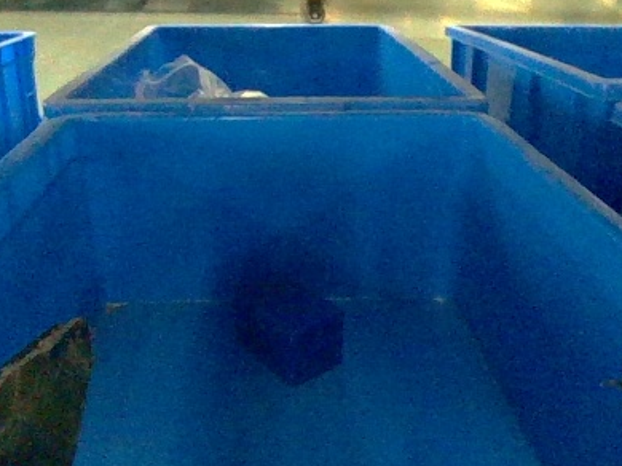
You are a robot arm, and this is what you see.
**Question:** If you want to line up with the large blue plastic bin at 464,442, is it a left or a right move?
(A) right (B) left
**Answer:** A

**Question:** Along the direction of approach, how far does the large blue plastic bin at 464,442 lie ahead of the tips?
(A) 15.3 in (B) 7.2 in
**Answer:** B

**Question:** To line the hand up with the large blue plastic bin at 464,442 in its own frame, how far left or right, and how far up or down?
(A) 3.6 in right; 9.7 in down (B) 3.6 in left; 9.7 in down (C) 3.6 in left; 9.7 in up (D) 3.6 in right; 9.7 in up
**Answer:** A

